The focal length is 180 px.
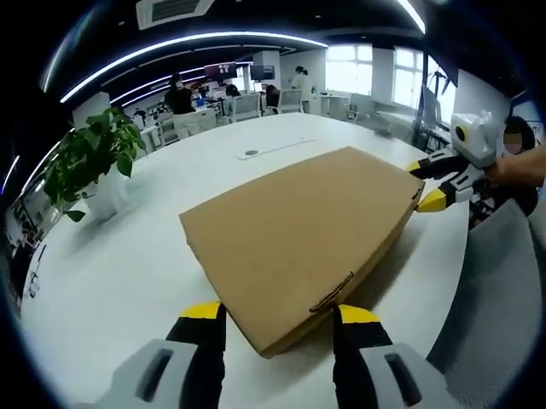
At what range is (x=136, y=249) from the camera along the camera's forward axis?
0.254 metres

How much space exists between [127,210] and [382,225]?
0.544 meters

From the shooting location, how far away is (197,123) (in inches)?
88.35

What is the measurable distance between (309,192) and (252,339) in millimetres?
138

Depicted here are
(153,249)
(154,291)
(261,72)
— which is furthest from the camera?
(261,72)

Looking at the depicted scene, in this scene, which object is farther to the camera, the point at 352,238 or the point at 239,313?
the point at 352,238

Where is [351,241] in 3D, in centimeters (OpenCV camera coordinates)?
(5.2, 1.4, 12.6)

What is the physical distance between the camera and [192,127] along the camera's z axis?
2182 mm

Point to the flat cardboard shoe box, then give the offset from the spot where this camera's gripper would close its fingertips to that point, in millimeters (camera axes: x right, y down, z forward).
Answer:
(299,230), offset (16, -44, 13)

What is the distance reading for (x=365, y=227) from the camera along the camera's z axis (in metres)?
0.136

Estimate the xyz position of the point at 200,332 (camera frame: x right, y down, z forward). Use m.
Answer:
(-0.041, 0.056, 0.072)

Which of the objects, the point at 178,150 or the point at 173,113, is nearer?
the point at 178,150

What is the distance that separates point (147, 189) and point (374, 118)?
10.274ft

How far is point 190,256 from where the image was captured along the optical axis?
0.801 ft

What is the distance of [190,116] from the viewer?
79.80 inches

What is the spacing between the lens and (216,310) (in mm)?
93

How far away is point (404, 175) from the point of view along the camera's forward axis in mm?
215

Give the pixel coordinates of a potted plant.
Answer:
(90, 166)

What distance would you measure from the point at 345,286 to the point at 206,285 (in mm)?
178
